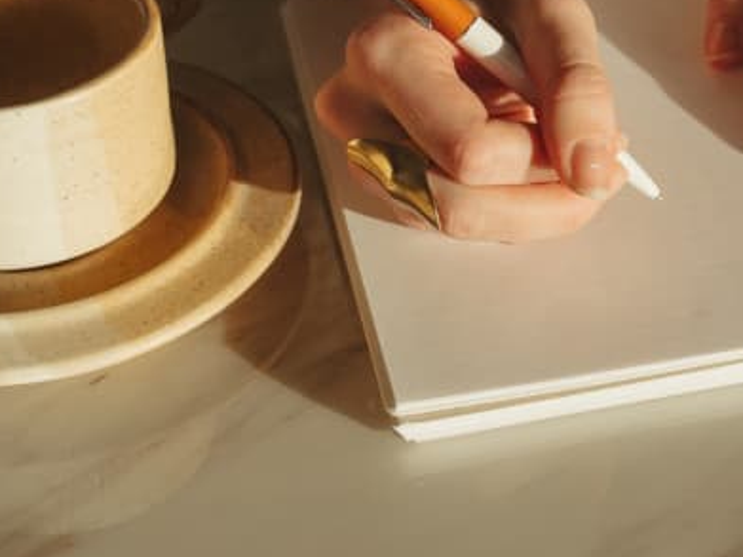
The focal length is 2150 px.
Q: Depth of the gold ring near (x=398, y=173) from the viewer, in centimetres?
A: ~54.4 cm.
Q: Report the depth value at the spiral notebook near (x=648, y=257). Answer in centimetres.
A: ~54.5 cm.
Q: How far is pixel (x=732, y=335) from me, looking through this camera, in centimetres?
A: ~52.4 cm.
Q: Compute the norm of the vector from the spiral notebook near (x=648, y=257) to the ceramic mug near (x=18, y=99). Answer in centimetres.
A: ~16.5 cm.
Q: The orange pen — depth, in centimetres?
A: ~55.1 cm.
Q: What is the true 3D distance from the orange pen near (x=436, y=4) to the gold ring near (x=398, y=173), in centimetres?
A: ~4.5 cm.
Q: Could you estimate how far the ceramic mug is from the camera, in centimetres?
A: ~54.8 cm.
Q: Check whether the distance from the camera to pixel (x=506, y=466) is below 100 cm. (yes/no)
A: Yes.
